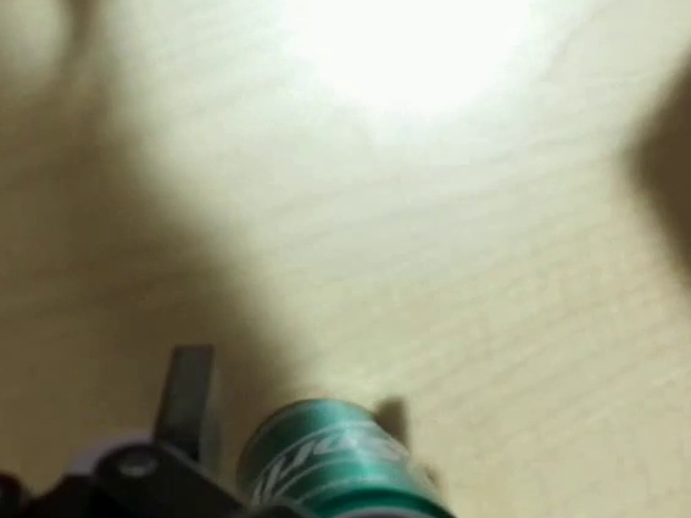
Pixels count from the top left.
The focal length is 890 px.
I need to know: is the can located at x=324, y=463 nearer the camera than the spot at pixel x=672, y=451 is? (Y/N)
Y
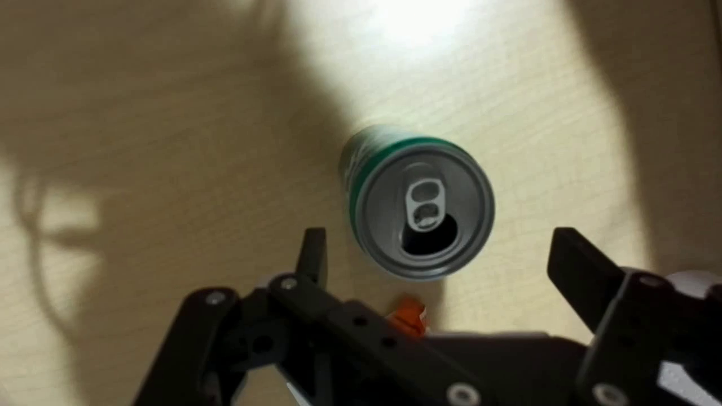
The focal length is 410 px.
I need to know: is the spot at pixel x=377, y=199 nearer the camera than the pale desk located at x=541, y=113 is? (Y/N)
Y
